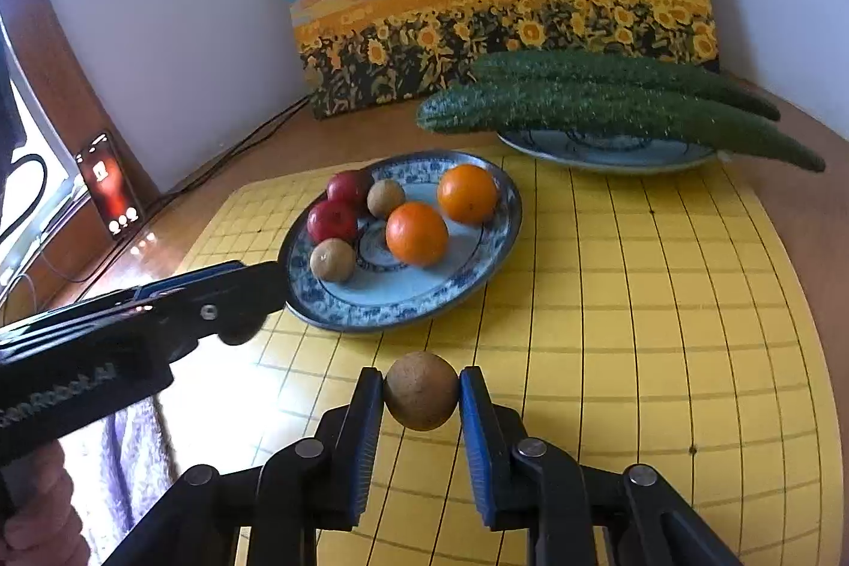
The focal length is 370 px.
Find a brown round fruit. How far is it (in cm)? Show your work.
Location: (420, 390)
Edge pixels: (421, 351), (421, 431)
Apparent span = 431 - 351 = 80 px
Actual span ≈ 2.6 cm
Distance from the camera = focal length × actual span / apparent span = 370 × 2.6 / 80 = 12.0 cm
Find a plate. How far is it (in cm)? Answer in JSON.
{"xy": [482, 264], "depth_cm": 18.0}
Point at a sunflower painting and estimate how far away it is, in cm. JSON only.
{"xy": [499, 18], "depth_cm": 30.7}
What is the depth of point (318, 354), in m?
0.183
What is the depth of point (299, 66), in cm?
45.5
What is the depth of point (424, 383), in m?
0.110
